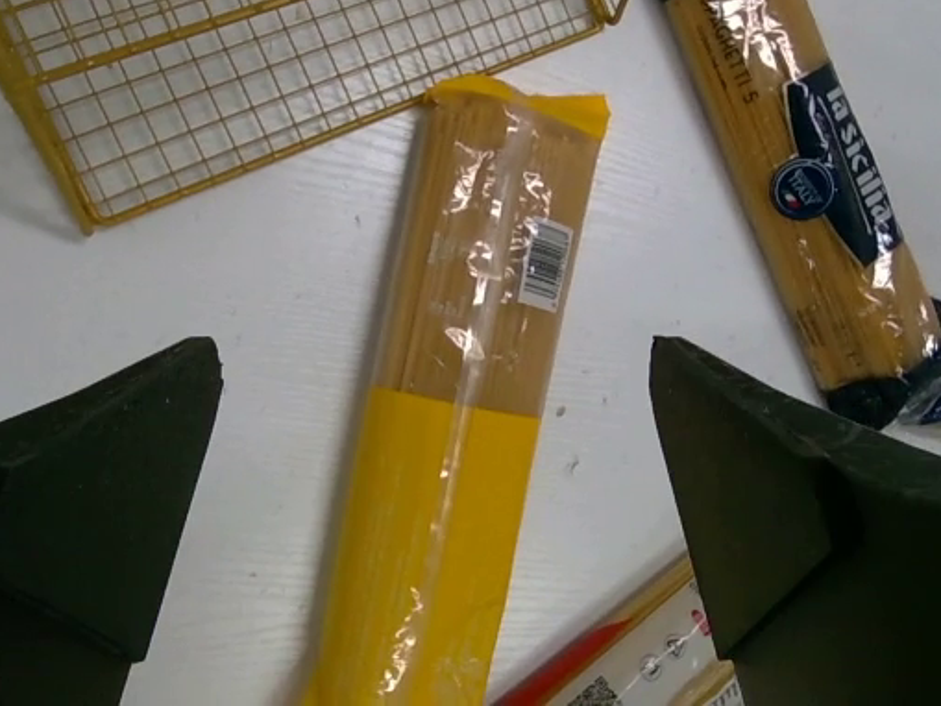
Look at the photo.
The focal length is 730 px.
**Question:** Approach-axis distance from fingertips to the dark blue label at <829, 137>, please. In cm, please.
**Answer:** about 20.2 cm

**Question:** Looking at the image, how far left or right of the fingertips is the dark blue label at <829, 137>? In cm, please.
**Answer:** right: 19.6 cm

